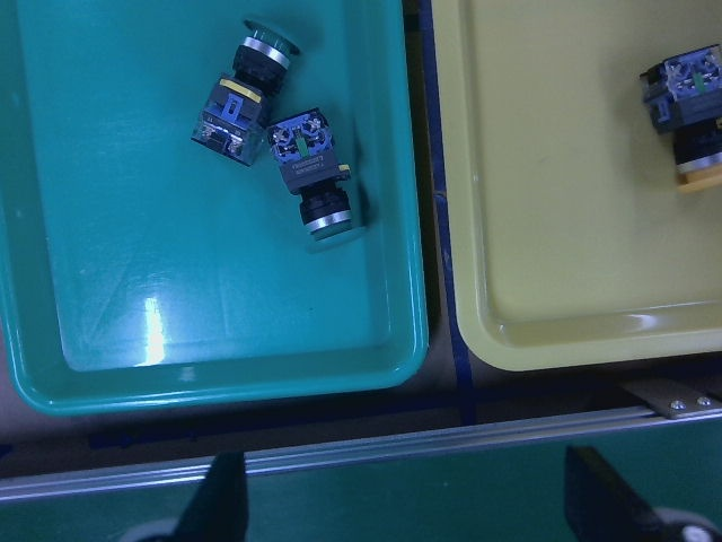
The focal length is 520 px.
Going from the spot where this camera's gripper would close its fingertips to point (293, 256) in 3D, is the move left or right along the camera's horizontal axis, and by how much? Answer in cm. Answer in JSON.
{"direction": "left", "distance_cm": 5.7}

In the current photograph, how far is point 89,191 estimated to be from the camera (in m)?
0.323

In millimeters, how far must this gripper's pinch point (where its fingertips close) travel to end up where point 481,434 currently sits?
138

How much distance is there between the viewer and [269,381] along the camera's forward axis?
0.315 metres

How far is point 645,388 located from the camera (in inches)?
12.43

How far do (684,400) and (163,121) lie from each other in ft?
1.128

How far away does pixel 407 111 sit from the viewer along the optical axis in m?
0.297

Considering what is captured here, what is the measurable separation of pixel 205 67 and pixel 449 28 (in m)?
0.147

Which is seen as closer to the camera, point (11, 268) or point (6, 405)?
point (11, 268)

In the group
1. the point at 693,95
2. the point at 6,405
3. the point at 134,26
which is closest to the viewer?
the point at 693,95

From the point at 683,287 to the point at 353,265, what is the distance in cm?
21.1

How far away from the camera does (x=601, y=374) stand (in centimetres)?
34.0

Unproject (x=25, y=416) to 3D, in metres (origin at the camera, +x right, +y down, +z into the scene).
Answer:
(-0.223, 0.097, 0.338)

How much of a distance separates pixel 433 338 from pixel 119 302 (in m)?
0.201

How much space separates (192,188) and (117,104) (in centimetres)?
6.7

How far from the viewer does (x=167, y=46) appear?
0.315 m

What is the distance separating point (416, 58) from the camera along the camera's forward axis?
31.6 cm

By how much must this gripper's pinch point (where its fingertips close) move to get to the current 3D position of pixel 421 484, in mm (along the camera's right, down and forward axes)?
(17, 55, 116)

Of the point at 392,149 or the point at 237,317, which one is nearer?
the point at 392,149

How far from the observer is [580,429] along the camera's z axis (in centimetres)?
27.7

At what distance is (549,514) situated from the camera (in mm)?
278

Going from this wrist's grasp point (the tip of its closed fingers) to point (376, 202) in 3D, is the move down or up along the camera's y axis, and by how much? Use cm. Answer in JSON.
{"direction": "up", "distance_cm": 10.0}

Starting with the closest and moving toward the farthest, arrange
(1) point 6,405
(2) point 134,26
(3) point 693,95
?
(3) point 693,95 → (2) point 134,26 → (1) point 6,405

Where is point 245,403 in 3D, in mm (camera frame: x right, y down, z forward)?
(-79, 88, 338)

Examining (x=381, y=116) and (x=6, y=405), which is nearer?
(x=381, y=116)

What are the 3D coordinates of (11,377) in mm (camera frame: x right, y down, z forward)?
(-213, 66, 310)

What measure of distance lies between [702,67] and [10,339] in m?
0.429
